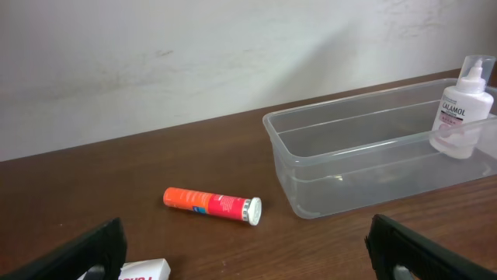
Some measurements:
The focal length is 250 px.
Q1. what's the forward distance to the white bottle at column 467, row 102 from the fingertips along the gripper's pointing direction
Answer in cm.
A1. 24.3

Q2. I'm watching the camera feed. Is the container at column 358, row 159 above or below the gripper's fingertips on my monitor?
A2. Above

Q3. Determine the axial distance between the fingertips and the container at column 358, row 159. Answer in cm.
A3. 16.1

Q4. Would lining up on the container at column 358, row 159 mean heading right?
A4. Yes

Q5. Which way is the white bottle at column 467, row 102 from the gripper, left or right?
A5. right

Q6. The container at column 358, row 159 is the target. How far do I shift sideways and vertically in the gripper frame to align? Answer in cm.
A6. 11.7 to the right; 6.4 down

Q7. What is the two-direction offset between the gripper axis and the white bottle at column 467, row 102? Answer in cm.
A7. 28.4 to the right; 2.6 down

